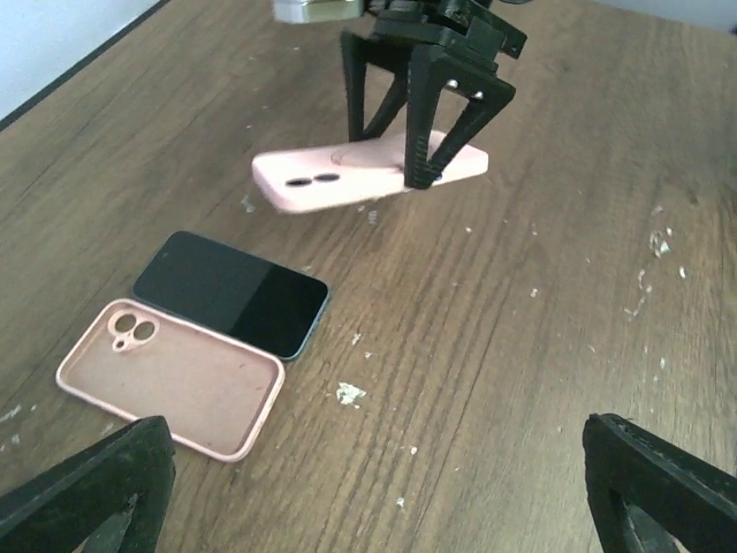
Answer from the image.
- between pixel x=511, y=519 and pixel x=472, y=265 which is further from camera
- Pixel x=472, y=265.
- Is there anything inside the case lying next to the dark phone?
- No, that case is empty.
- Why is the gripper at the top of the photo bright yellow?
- It isn't yellow; it's black.
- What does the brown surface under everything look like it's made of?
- Wood, or something wood-look
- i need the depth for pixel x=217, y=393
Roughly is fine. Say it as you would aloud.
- Three hundred sixteen millimetres.
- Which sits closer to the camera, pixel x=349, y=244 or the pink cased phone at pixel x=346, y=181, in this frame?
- The pink cased phone at pixel x=346, y=181.
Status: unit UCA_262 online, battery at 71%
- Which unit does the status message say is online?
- The unit online is UCA_262.
